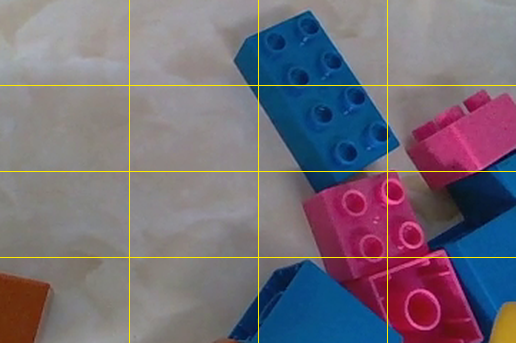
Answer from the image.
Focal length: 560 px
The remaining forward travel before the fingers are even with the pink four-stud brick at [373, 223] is four inches.
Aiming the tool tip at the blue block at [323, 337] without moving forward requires one inch right and two inches down.
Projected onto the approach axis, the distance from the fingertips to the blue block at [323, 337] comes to two inches.
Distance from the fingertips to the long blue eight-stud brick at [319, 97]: five inches.
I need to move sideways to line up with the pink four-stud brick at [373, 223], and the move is two inches right.
